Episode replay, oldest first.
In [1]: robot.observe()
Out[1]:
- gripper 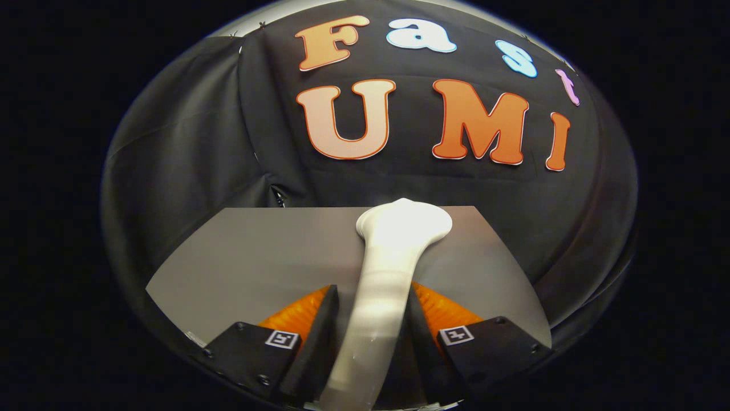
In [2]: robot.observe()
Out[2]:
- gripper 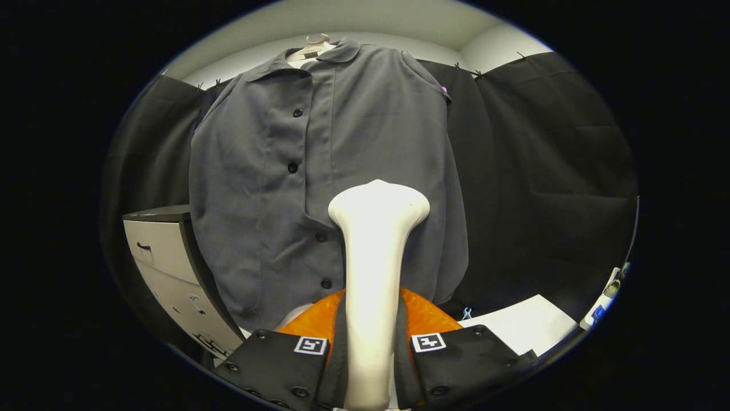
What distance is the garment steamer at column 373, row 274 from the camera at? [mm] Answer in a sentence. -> It's 117 millimetres away.
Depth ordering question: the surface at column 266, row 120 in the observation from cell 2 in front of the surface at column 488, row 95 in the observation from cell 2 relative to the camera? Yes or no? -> Yes.
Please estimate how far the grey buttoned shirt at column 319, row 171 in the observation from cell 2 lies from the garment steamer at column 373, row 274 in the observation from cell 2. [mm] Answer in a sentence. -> It comes to 166 millimetres.
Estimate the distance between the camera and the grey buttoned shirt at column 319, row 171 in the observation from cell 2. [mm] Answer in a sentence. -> It's about 226 millimetres away.
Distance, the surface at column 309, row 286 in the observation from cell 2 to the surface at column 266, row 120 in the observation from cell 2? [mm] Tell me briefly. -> Around 286 millimetres, point to point.
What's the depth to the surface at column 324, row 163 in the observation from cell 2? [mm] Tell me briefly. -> Roughly 226 millimetres.
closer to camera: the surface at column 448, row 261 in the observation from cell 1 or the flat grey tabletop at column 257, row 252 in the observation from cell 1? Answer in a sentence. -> It's the surface at column 448, row 261 in the observation from cell 1.
